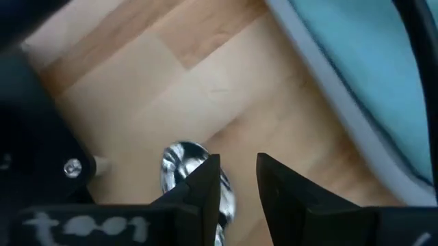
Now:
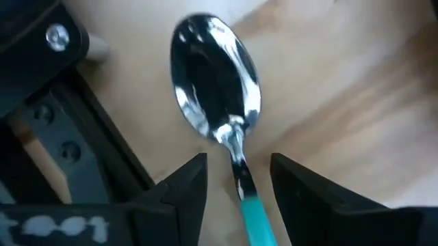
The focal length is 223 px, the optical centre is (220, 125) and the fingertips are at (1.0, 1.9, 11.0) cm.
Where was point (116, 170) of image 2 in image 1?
out of view
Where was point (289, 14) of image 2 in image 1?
[248, 129]
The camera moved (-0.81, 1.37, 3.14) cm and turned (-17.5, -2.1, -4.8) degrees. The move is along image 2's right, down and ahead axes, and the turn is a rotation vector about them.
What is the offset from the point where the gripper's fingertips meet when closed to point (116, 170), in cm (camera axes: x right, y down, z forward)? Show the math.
Match in image 1: out of view, so can't triangulate
Depth by eye ≈ 10.3 cm
Right of the camera = (x - centre x) * depth / focal length = (116 - 220) * 10.3 / 223 = -4.8 cm
Down from the camera = (y - centre y) * depth / focal length = (170 - 125) * 10.3 / 223 = 2.1 cm
Offset = (right, down, depth) - fingertips = (-4.8, 2.1, 10.3) - (1.0, 1.9, 11.0) = (-5.8, 0.2, -0.7) cm
Is that point where the fingertips would close? no
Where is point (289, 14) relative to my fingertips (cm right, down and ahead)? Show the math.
Match in image 1: (248, 129)
Lens distortion: small
With the camera's turn undone = (248, 129) rotated by (17.5, 2.1, 4.8) degrees = (260, 62)
Shift in y = 62 - 14 = 48 px
Pixels from centre = 62 - 125 = -63 px
Depth = (focal length * move down - pixels from centre * move ahead) / shift = (223 * 1.37 - (-63) * 3.14) / 48 = (305.51 - (-197.82)) / 48 = 503.33 / 48 = 10.5 cm
Right of the camera = (x - centre x) * depth / focal length = (289 - 220) * 10.5 / 223 = 3.2 cm
Down from the camera = (y - centre y) * depth / focal length = (14 - 125) * 10.5 / 223 = -5.2 cm
Offset = (right, down, depth) - fingertips = (3.2, -5.2, 10.5) - (1.0, 1.9, 11.0) = (2.2, -7.1, -0.5) cm
Is that point where the fingertips would close? no
